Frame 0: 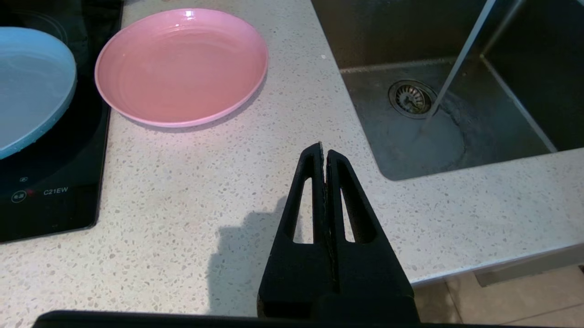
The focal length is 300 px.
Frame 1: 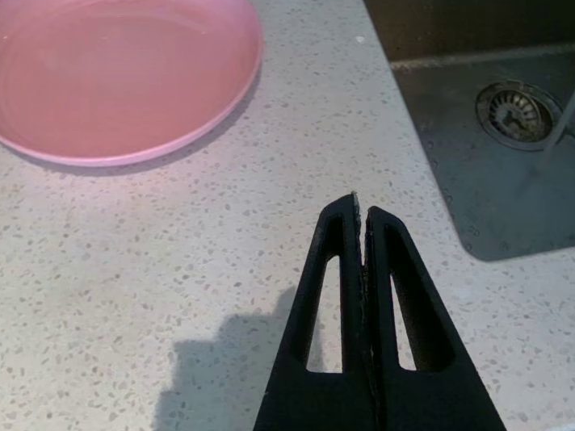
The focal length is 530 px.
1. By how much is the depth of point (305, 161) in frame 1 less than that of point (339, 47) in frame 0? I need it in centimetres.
31.0
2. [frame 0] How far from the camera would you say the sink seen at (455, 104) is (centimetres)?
65.1
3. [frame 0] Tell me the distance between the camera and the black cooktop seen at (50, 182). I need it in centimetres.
27.8
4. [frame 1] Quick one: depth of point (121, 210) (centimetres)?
30.4
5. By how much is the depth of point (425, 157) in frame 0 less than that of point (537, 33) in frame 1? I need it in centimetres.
13.6
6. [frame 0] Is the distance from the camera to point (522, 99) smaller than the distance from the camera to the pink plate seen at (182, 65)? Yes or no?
No.
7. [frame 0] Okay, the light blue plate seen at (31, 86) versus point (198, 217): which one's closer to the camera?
point (198, 217)
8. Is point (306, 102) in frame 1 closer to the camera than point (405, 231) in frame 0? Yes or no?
No.
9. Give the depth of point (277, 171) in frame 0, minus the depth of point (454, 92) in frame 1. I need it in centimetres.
-36.5
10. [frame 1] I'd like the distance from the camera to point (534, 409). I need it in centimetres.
25.3
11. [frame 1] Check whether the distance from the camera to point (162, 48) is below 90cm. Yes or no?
Yes.
